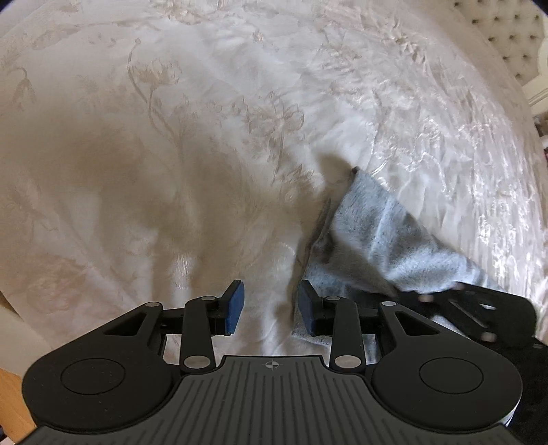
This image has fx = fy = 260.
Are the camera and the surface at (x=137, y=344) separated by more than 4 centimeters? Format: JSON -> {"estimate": true}
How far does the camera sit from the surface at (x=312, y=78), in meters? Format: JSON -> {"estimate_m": 0.269}
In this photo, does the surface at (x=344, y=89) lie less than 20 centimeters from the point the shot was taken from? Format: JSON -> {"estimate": false}
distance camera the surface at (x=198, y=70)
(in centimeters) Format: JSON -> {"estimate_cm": 22.4}
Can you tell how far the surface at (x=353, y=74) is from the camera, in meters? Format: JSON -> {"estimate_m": 0.293}
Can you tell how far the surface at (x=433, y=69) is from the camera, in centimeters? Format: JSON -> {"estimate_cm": 39.4}
